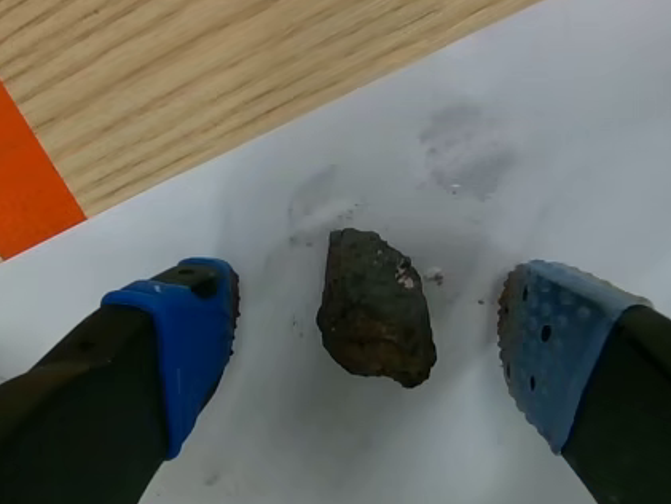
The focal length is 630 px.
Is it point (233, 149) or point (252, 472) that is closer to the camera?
point (233, 149)

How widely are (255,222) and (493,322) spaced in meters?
0.050

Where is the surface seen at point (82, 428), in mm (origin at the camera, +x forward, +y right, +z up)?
(83, -35, -24)

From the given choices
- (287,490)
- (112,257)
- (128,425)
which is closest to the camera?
(128,425)

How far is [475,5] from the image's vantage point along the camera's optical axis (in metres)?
0.104

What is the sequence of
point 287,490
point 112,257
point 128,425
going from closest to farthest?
point 128,425
point 112,257
point 287,490

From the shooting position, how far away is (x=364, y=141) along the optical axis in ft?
0.364

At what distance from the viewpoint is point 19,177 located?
0.112m

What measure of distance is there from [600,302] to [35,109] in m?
0.101

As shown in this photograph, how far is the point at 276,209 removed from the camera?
0.115 m

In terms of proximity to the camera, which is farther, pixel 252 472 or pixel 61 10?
pixel 252 472

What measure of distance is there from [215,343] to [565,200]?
0.070m

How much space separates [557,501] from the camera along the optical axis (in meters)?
0.140

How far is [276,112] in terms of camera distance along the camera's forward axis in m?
0.110

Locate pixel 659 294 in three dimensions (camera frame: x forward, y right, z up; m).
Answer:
(0.122, 0.062, -0.008)

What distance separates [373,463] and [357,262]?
0.053 metres

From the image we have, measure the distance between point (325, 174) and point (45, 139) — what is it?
51mm

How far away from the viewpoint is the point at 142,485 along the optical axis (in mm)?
104

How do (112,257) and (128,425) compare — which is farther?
(112,257)

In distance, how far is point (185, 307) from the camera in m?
0.107

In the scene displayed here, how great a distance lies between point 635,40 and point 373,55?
1.68 inches

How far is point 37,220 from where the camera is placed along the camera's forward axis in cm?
11.5

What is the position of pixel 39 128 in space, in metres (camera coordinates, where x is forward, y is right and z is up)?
(0.110, -0.053, 0.022)
